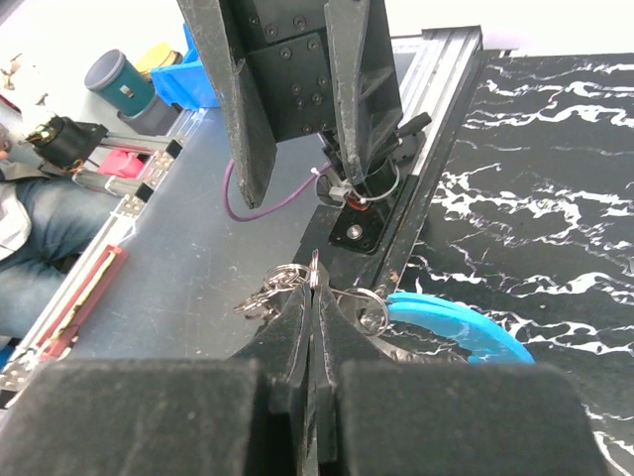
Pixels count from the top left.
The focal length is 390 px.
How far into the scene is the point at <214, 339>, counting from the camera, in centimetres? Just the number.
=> 52.5
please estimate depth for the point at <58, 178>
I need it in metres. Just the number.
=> 0.915
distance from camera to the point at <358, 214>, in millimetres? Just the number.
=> 521
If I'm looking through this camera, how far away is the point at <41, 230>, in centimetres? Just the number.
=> 87.7
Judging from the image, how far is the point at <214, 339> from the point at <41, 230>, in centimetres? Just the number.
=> 62.4
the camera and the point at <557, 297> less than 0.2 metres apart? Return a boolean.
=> False
